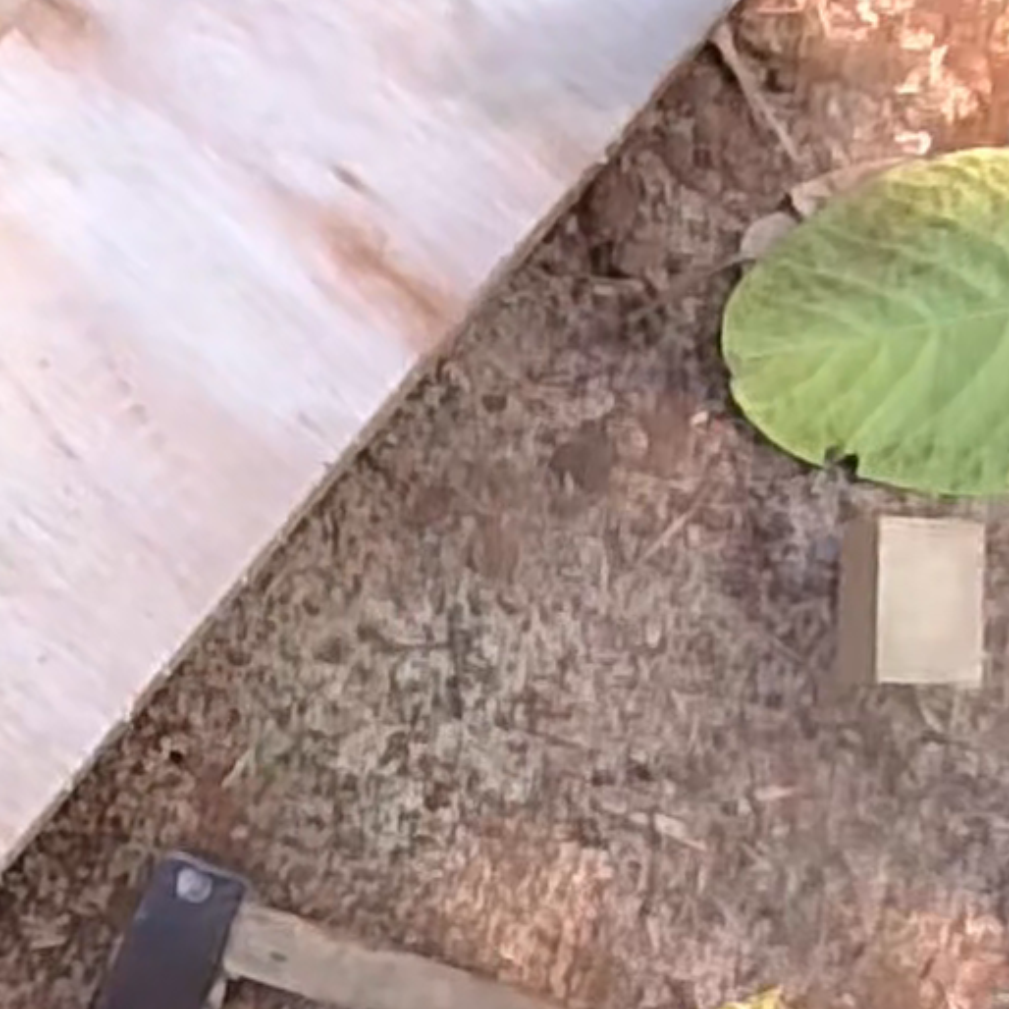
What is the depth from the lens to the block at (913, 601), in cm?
51.3
